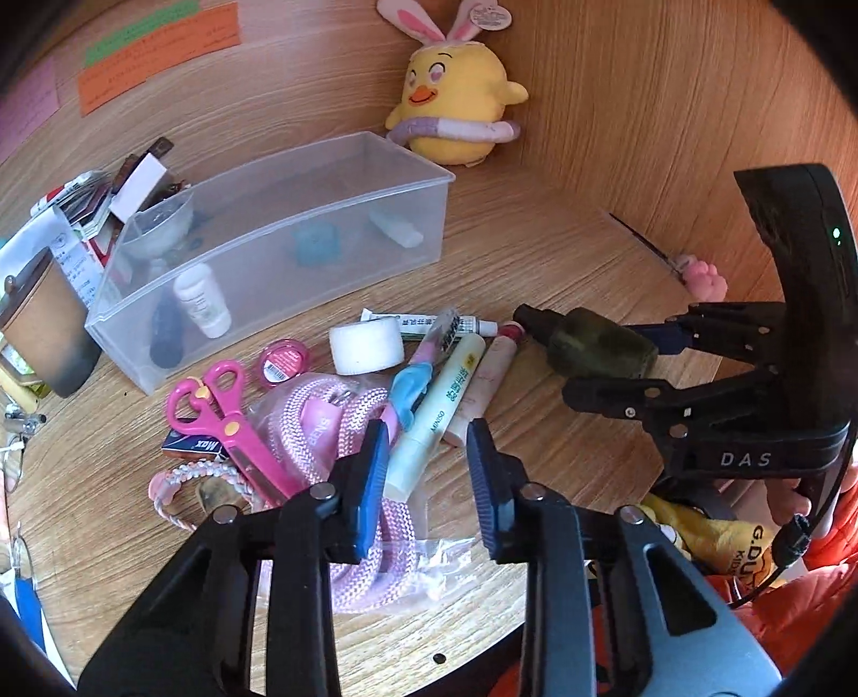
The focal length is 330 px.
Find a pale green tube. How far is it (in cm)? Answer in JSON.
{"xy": [415, 446], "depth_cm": 12.8}
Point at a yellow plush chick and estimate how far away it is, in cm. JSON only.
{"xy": [460, 81], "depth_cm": 28.0}
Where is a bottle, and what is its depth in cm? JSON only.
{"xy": [498, 356], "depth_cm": 18.1}
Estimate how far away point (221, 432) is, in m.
0.141
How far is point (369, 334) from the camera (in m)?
0.161
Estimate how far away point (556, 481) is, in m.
0.150
